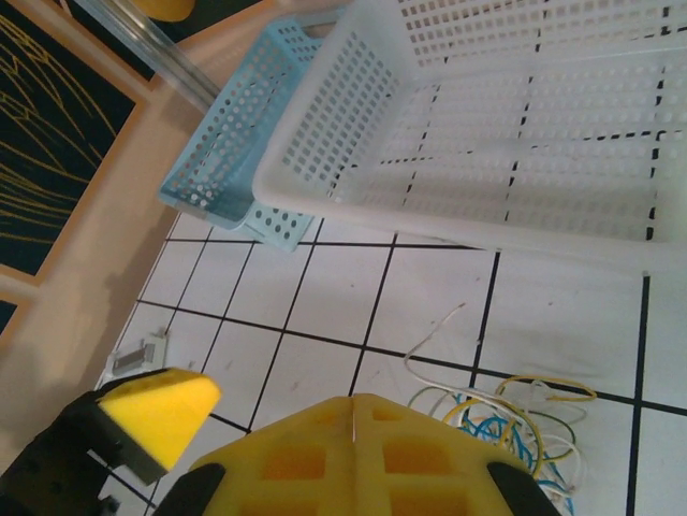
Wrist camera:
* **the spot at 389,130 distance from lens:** 18.3 inches
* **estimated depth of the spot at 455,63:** 17.5 inches
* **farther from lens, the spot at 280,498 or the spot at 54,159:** the spot at 54,159
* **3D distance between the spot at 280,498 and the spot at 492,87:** 17.3 inches
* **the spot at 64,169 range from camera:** 23.9 inches
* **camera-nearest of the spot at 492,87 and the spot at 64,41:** the spot at 492,87
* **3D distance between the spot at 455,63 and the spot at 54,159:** 21.8 inches
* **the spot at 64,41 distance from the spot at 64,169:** 7.1 inches
